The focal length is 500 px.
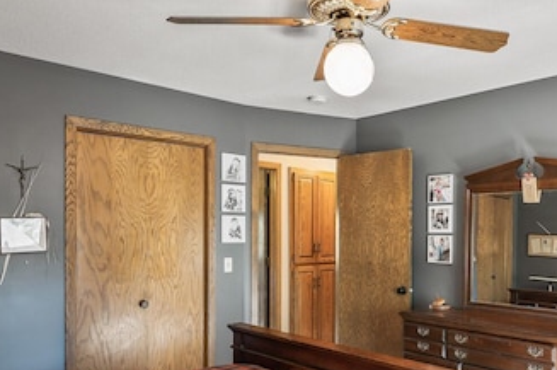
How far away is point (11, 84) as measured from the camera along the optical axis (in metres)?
3.18

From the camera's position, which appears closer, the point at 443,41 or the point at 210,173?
the point at 443,41

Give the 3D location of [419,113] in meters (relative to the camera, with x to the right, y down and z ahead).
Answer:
(1.14, -0.56, 3.95)

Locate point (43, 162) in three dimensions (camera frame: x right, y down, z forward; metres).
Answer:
(-1.33, -0.11, 3.24)

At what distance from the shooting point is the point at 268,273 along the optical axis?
5.50 m

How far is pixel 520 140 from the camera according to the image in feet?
10.6

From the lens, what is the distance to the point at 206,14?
8.13 ft

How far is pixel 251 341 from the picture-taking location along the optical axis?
105 inches

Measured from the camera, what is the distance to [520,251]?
309cm

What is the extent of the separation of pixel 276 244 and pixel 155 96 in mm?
2323

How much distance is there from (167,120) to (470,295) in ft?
8.08

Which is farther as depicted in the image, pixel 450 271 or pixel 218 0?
pixel 450 271

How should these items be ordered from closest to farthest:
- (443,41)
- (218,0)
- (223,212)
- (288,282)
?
(443,41) → (218,0) → (223,212) → (288,282)

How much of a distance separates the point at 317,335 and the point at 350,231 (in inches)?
76.0

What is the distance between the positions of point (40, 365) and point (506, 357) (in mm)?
2725

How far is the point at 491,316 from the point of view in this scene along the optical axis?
10.3 feet

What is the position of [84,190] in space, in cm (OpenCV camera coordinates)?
(-117, 5, 339)

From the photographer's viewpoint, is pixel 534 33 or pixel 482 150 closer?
pixel 534 33

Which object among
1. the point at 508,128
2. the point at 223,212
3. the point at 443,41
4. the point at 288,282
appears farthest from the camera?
the point at 288,282

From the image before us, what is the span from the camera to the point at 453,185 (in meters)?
3.63

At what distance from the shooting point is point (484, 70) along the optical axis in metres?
3.03

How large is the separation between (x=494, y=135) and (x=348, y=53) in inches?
81.8

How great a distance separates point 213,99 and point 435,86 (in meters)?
1.62
